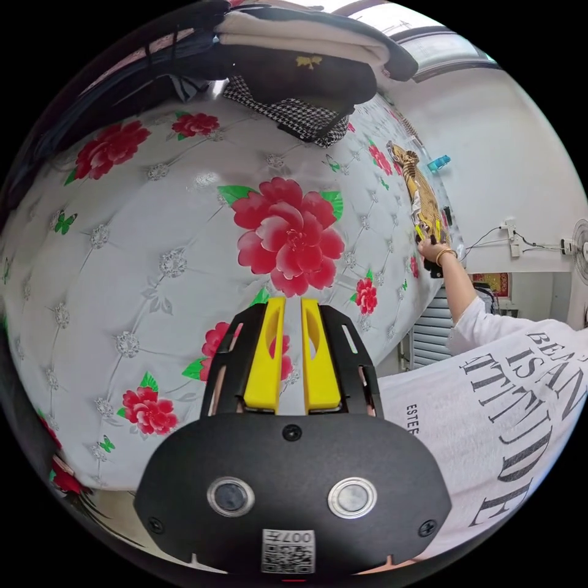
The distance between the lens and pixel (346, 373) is 3 inches.
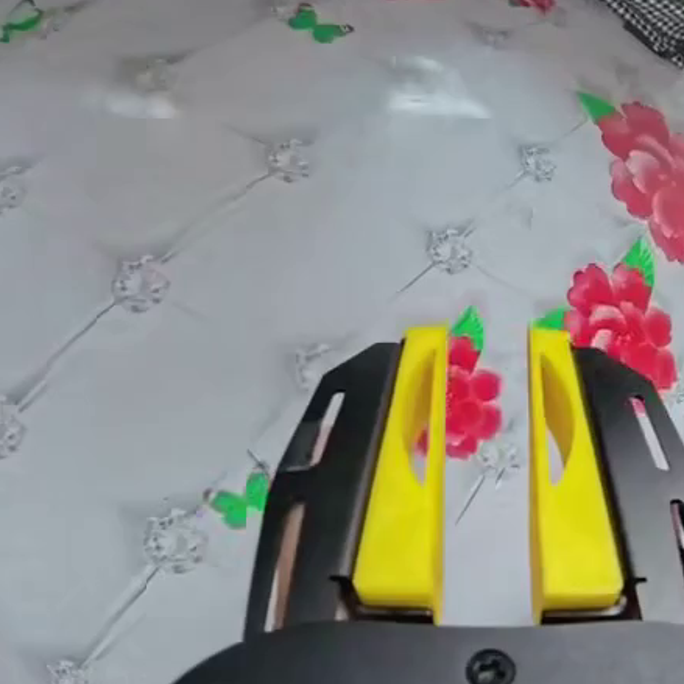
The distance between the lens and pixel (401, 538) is 3 inches.
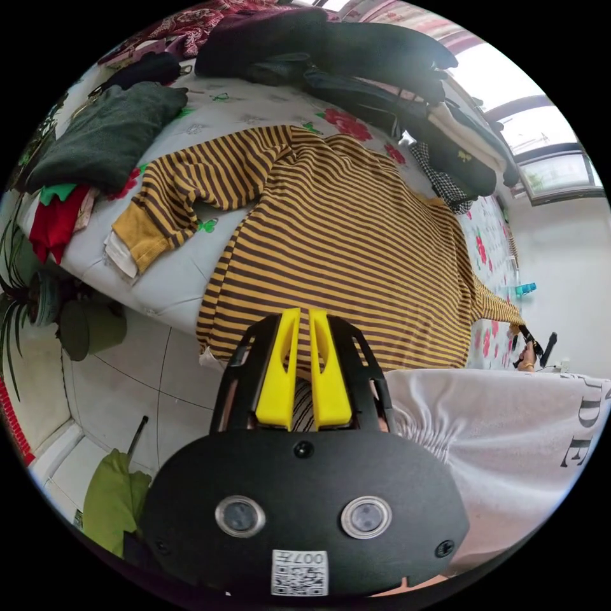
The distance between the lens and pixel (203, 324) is 7 inches.
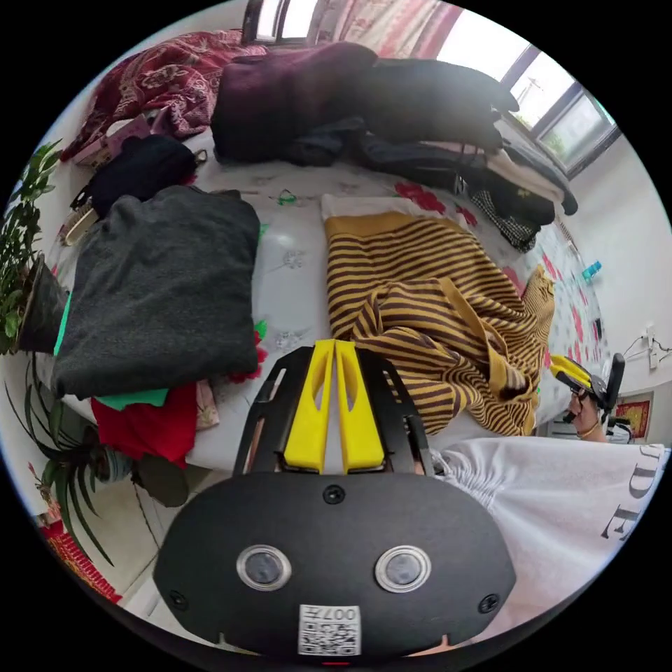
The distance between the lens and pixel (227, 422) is 8 inches.
